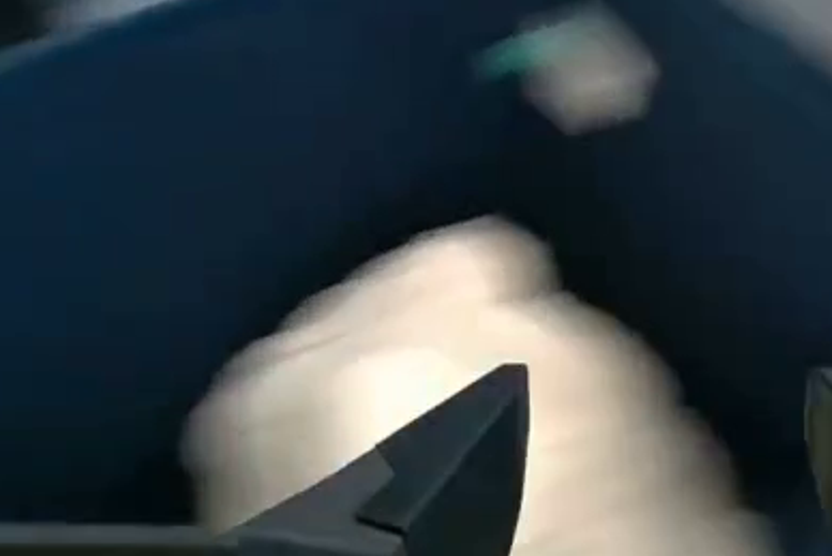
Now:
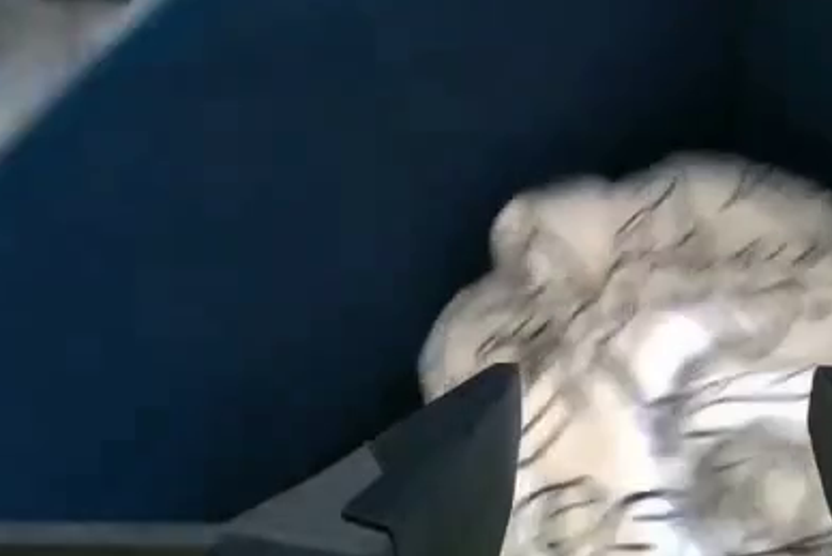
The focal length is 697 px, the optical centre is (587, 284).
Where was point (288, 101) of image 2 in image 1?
[178, 123]
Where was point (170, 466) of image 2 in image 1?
out of view
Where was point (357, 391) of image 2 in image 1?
[158, 409]
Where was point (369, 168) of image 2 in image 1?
[227, 197]
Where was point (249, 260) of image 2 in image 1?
[103, 245]
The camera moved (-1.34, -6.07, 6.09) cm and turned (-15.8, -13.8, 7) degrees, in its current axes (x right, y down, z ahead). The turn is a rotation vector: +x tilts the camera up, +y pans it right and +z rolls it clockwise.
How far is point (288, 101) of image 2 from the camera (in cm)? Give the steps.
Match in image 1: (178, 123)
Lens distortion: small
Without the rotation = (178, 123) rotated by (15.8, 13.8, -7) degrees = (326, -25)
Disparity in y = -25 - 101 = -126 px
Pixels from centre = -25 - 284 = -309 px
Depth = (focal length · move down - pixels from centre · move ahead) / disparity = (697 · (-6.07) - (-309) · 6.09) / (-126) = (-4230.79 - (-1881.81)) / (-126) = -2348.98 / (-126) = 18.6 cm
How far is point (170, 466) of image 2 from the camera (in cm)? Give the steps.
Match in image 1: out of view, so can't triangulate
Depth ≈ 23.5 cm
